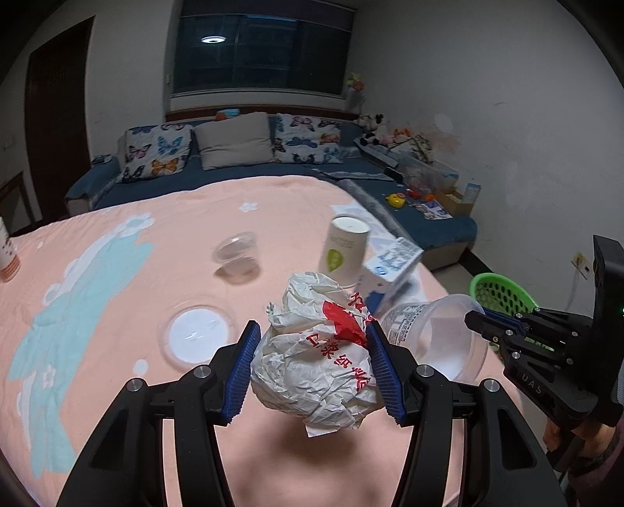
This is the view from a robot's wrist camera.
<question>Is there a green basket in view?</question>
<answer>Yes, there is a green basket on the right.</answer>
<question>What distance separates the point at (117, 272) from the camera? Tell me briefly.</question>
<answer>Around 0.29 m.</answer>
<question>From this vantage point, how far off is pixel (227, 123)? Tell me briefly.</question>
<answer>About 1.60 m.</answer>
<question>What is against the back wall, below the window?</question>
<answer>It is a blue sofa with cushions on it.</answer>
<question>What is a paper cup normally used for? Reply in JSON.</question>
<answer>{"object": "paper cup", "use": "holding drinks"}</answer>
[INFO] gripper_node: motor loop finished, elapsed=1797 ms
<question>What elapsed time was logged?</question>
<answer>The logged elapsed time was 1797 ms.</answer>
